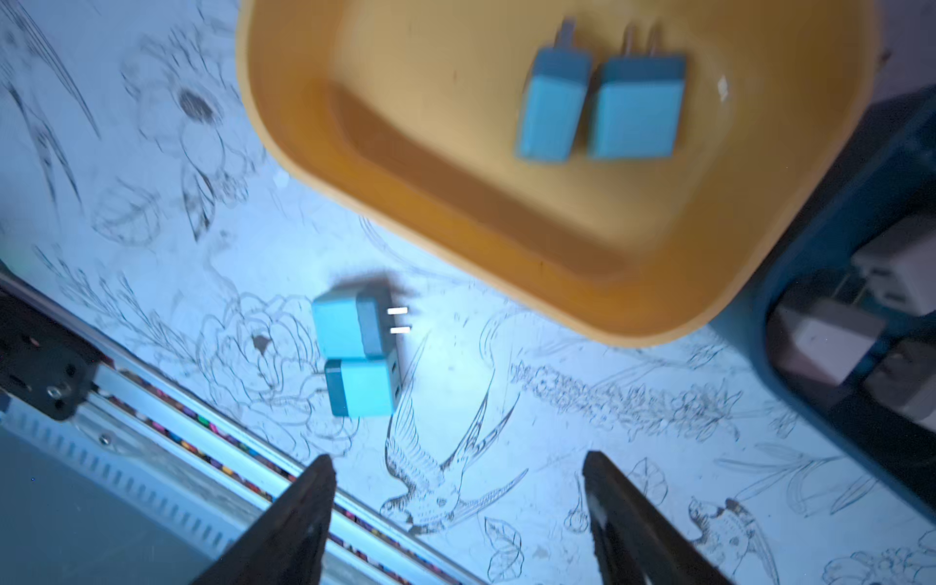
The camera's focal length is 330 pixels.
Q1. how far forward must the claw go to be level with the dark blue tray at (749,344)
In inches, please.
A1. 2.6 inches

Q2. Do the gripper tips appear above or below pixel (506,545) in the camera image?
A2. above

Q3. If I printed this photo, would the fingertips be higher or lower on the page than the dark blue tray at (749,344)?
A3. lower

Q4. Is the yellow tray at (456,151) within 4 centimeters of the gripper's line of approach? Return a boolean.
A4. false

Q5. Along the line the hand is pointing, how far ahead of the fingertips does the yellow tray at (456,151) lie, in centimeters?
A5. 15.5 centimeters

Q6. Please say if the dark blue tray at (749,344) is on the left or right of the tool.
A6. right

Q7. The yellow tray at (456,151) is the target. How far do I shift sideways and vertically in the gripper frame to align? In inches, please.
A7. left 0.2 inches, up 2.6 inches

